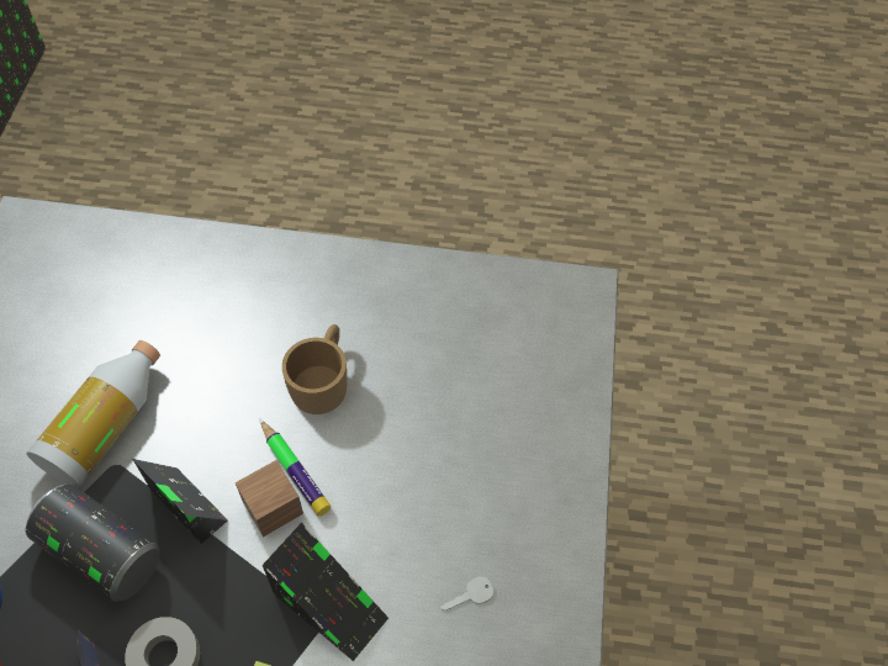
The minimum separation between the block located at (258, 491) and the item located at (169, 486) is 2 cm.
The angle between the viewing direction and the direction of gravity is 32°.
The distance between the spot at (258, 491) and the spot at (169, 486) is 9 cm.
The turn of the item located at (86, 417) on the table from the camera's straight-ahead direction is 25°.
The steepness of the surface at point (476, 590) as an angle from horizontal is 0°.
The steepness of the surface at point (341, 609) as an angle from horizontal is 40°.
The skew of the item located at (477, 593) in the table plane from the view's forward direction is 63°.
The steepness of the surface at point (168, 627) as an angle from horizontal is 0°.
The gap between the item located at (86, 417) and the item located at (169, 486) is 6 cm.
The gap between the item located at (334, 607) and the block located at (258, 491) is 4 cm.
